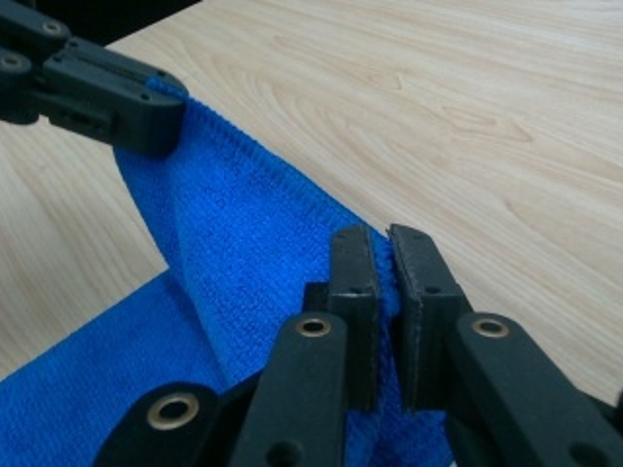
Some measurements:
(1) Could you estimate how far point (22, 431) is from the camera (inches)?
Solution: 7 inches
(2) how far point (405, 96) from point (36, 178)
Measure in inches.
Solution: 10 inches
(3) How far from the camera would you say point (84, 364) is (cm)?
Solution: 18 centimeters
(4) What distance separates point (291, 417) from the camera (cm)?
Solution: 5 centimeters
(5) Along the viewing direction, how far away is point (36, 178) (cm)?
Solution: 31 centimeters
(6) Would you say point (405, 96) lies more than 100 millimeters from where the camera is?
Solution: yep
